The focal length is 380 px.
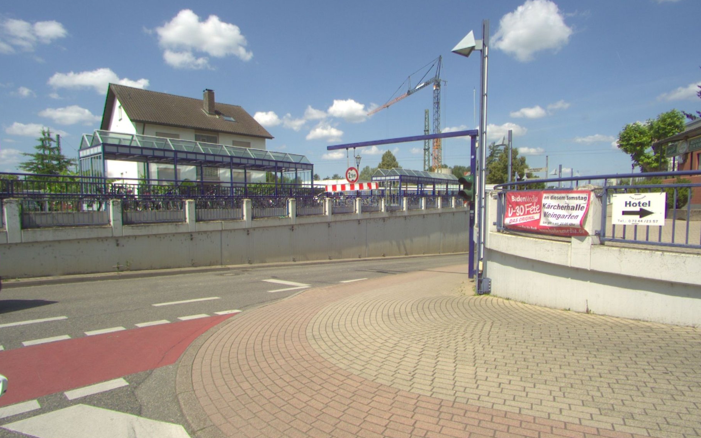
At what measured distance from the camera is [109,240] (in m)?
12.1

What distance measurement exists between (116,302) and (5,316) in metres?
1.81

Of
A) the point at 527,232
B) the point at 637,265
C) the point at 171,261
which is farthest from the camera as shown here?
the point at 171,261

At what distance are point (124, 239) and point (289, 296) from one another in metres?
7.12

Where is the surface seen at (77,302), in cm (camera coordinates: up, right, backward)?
(-172, -588, -799)

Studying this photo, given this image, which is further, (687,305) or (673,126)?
(673,126)

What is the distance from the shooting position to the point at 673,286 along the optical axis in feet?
15.6

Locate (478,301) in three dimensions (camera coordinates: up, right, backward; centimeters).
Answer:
(-155, 249, -740)

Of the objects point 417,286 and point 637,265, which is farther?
point 417,286

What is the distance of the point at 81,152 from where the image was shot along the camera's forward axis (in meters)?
16.0

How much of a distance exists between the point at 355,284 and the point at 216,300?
13.4 feet

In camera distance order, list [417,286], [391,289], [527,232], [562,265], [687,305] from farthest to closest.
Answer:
[417,286] → [391,289] → [527,232] → [562,265] → [687,305]

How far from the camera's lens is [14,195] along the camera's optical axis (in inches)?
406

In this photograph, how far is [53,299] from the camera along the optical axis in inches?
326

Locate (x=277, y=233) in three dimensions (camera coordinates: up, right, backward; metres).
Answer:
(-0.65, -3.39, -17.54)

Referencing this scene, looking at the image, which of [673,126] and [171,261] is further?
[673,126]

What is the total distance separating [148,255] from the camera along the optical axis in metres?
13.1

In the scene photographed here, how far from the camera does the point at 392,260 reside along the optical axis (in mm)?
23572

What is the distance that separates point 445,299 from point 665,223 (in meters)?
3.84

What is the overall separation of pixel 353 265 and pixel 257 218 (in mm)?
5391

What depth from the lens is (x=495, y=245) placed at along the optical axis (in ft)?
25.3

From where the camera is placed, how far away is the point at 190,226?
14153 mm

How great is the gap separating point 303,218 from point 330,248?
8.59ft
